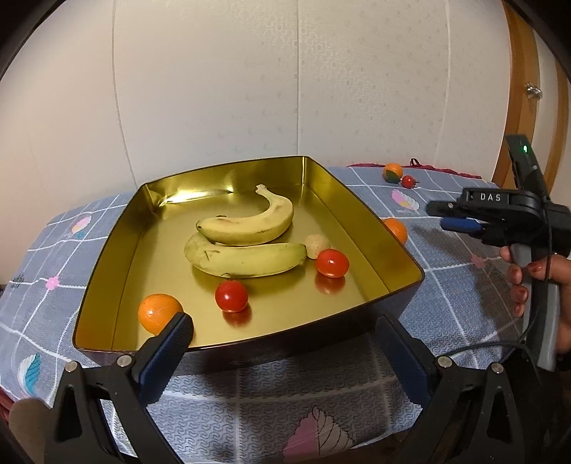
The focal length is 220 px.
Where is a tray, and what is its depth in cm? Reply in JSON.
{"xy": [298, 311], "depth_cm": 18.5}
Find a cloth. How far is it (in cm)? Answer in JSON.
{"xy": [334, 398], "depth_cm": 12.6}
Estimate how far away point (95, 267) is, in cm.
15.2
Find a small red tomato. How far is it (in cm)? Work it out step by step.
Location: (332, 263)
Edges: (317, 257), (347, 269)
Size in pixels = √((347 − 317)² + (269 − 257)²) = 32 px
Actual size ≈ 3.1 cm
Depth = focal length × actual size / size in pixels = 220 × 3.1 / 32 = 21.3 cm
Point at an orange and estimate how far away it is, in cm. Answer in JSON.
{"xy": [157, 308], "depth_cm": 14.7}
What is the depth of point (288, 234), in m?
0.265
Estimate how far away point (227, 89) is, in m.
0.339
